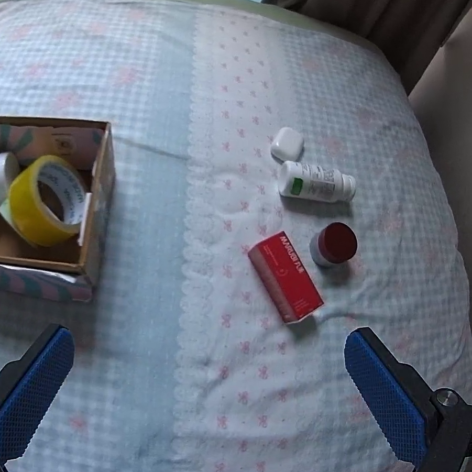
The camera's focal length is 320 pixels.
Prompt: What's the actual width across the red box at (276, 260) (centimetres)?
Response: Approx. 5.1 cm

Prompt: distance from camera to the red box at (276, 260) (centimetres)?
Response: Approx. 36.8 cm

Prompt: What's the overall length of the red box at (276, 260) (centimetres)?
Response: Approx. 10.1 cm

